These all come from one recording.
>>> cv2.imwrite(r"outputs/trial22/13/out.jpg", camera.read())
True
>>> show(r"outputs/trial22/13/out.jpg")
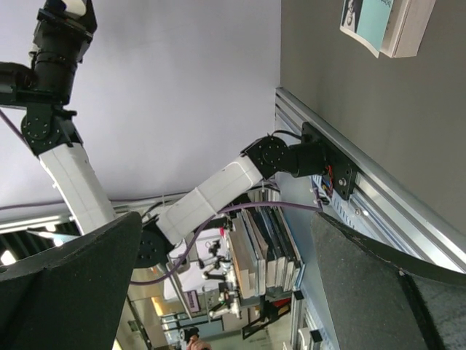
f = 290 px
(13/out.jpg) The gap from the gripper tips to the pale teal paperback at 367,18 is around 30.4 centimeters.
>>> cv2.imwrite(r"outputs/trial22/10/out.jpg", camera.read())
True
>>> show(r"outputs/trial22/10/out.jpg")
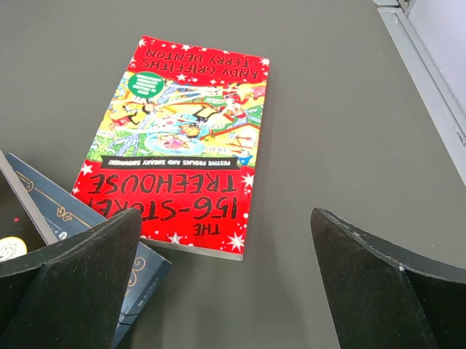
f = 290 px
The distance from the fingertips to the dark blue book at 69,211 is 10.7 centimeters.
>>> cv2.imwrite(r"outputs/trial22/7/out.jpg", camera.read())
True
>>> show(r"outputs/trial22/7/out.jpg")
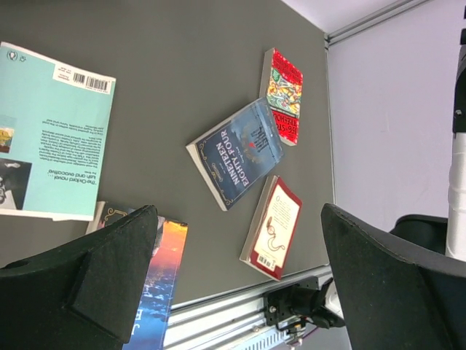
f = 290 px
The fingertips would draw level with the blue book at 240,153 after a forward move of 31.5 centimeters.
